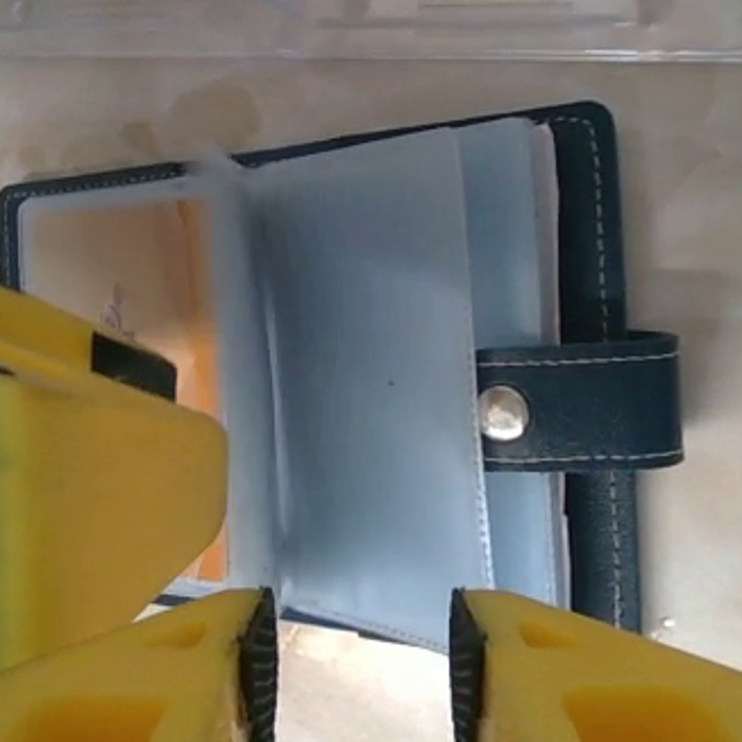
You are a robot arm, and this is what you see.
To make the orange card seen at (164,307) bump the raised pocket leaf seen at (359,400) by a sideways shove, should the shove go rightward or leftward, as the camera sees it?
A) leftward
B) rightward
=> B)
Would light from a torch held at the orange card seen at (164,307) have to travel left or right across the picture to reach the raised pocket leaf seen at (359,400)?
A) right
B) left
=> A)
